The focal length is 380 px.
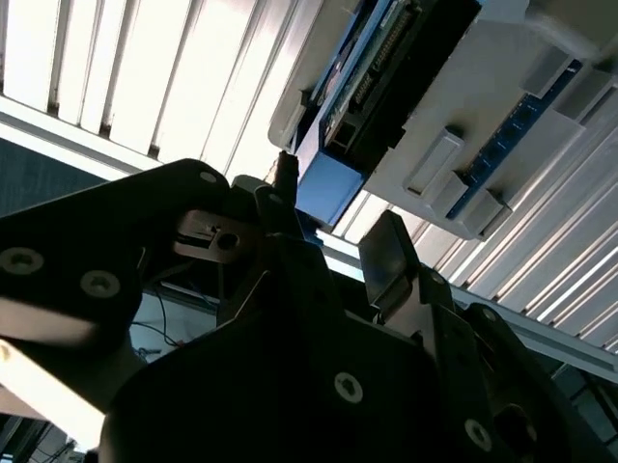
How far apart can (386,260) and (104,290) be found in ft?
0.293

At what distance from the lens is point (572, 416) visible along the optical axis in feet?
0.281

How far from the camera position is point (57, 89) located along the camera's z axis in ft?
0.940

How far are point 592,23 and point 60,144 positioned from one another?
347mm

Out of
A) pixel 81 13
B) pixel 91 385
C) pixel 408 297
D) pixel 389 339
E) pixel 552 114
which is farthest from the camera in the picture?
pixel 552 114

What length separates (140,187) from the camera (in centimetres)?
9.3

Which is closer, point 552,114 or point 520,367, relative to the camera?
point 520,367

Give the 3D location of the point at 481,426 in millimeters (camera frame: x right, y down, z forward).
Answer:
(31, 36, 68)

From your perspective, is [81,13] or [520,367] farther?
[81,13]

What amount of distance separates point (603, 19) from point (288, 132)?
0.196m

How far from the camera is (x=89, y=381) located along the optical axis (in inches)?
2.42

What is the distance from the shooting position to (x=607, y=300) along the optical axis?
1.276ft

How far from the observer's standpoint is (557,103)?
0.279 m

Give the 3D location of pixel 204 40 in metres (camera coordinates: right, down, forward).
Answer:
(-0.073, -0.133, 0.267)

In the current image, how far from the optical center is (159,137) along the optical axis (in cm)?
30.5

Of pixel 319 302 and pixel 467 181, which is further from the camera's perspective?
pixel 467 181

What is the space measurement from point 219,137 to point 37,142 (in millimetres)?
148

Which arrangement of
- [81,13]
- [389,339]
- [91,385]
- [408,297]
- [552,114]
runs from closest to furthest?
1. [91,385]
2. [389,339]
3. [408,297]
4. [81,13]
5. [552,114]

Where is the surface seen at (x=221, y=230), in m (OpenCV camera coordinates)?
(-0.023, 0.000, 0.102)

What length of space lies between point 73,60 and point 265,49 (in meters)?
0.139

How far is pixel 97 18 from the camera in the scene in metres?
0.260

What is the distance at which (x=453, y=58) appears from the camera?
26.4cm

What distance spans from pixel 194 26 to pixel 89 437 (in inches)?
10.60
